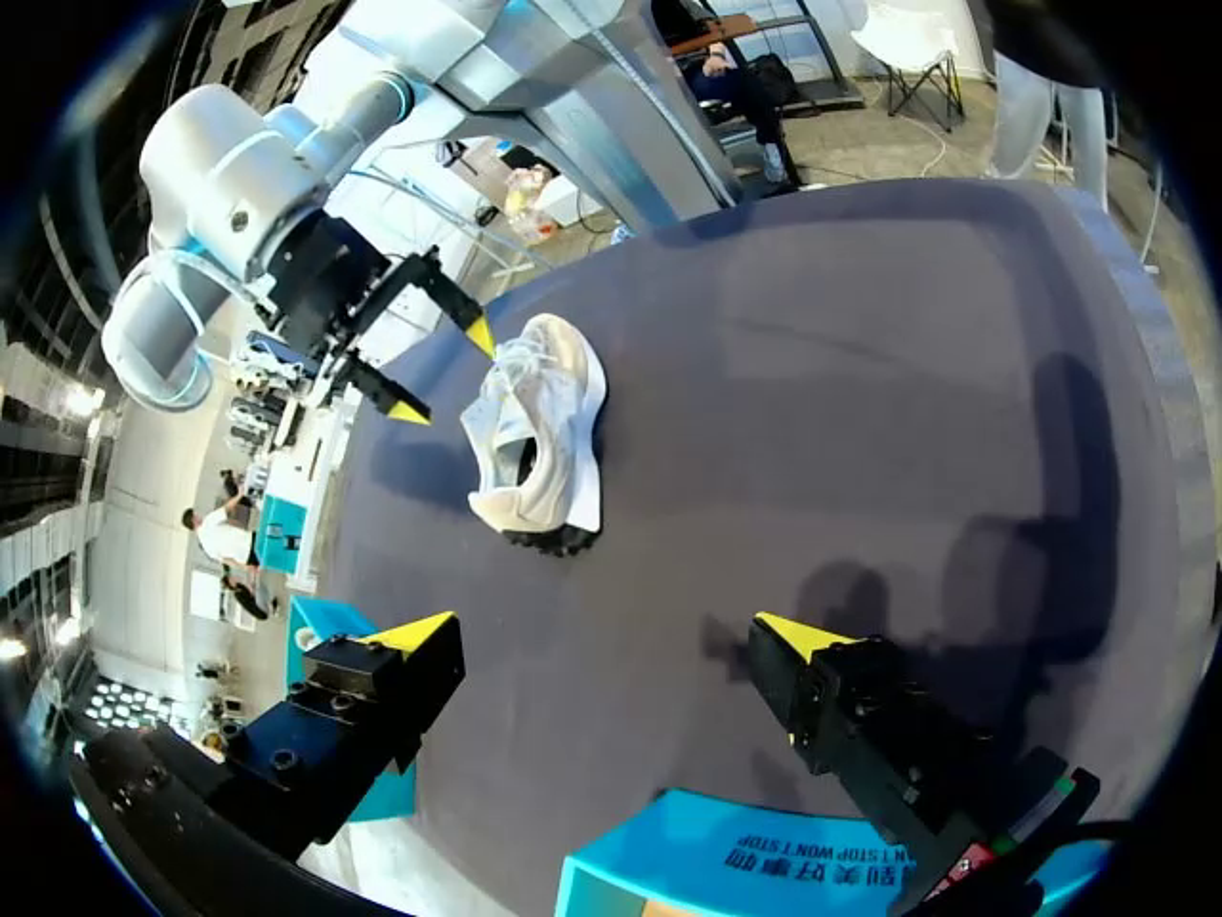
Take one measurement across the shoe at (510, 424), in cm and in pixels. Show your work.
Real size: about 13.5 cm
Endpoints: (463, 424), (592, 424)
Size in pixels = 592 - 463 = 129 px
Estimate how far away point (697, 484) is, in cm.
35.1
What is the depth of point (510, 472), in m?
0.413
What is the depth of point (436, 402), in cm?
69.8
